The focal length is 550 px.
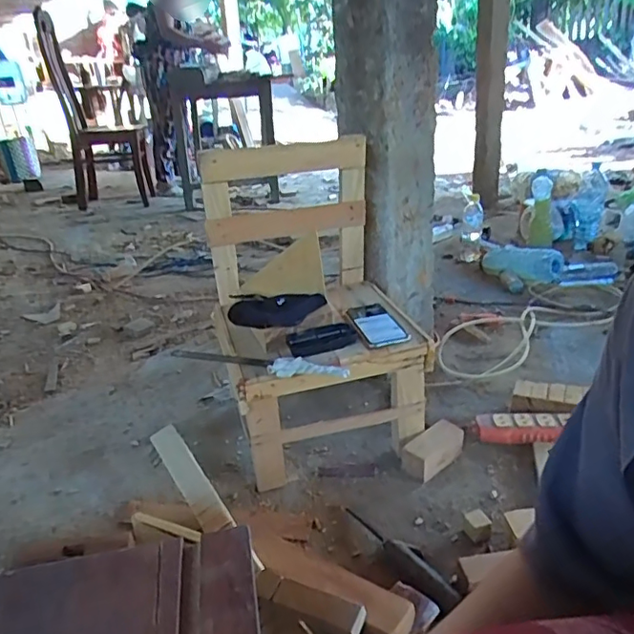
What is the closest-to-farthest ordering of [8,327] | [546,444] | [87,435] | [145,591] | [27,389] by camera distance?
[145,591], [546,444], [87,435], [27,389], [8,327]

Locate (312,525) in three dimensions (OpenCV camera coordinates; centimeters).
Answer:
(-0.7, 32.4, 86.1)

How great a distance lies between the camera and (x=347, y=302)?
3.495 feet

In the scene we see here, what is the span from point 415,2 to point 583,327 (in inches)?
34.99

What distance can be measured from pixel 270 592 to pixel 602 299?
1.308m

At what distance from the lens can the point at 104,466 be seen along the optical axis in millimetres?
1045

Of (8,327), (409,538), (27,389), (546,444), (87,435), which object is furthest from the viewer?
(8,327)

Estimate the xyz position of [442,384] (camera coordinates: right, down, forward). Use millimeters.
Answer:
(274, 147, 1212)

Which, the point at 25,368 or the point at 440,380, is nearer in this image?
the point at 440,380

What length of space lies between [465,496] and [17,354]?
1287mm

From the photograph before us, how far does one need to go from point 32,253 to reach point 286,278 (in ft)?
6.980

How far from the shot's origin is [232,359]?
89.4cm

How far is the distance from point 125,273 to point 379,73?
4.917 ft

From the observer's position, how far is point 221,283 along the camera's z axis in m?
1.050

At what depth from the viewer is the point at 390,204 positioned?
3.631ft

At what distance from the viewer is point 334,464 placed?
98.9 centimetres

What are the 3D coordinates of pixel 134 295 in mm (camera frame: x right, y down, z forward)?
(-642, -75, 1947)

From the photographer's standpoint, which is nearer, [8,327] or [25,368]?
[25,368]

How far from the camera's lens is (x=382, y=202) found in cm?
110.1

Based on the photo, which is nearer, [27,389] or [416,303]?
[416,303]

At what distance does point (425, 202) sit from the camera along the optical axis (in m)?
1.153

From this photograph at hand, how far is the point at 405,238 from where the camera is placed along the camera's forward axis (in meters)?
1.139

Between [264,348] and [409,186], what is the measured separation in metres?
0.454
